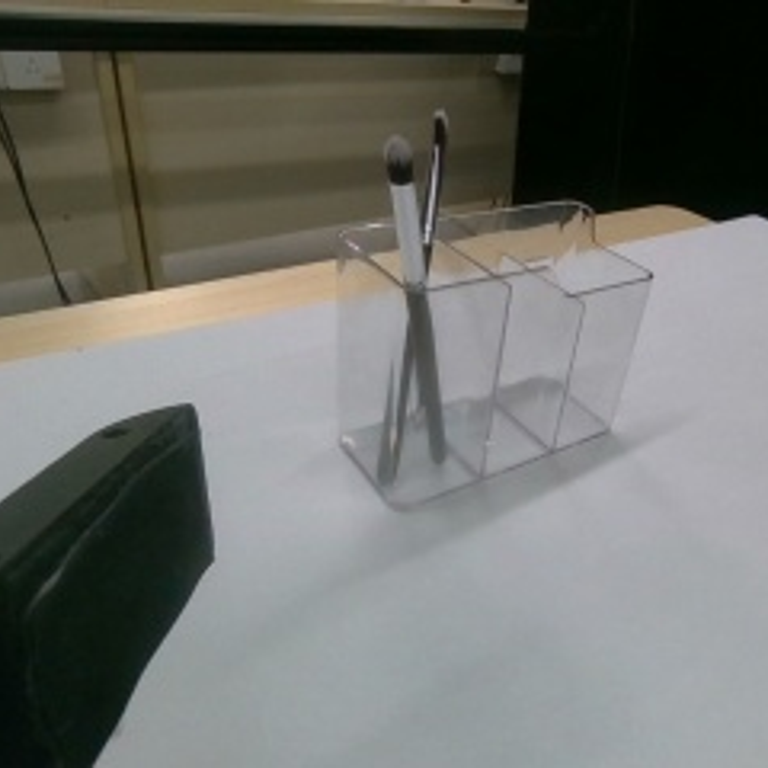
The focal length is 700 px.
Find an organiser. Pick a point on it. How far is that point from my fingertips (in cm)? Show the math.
Where the fingertips would meet: pixel (524, 430), depth ≈ 11.4 cm
Organiser: pixel (526, 305), depth ≈ 26.4 cm
Forward = object depth - fingertip depth = 26.4 - 11.4 = 15.0 cm
Right of the fingertips ≈ 1.4 cm
Down from the fingertips ≈ -3.7 cm
Total distance = √(forward² + right² + down²) = √(15.0² + 1.4² + (-3.7)²) = 15.5 cm
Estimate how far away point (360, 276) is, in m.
0.26
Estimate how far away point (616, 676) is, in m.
0.23
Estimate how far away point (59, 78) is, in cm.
118.6
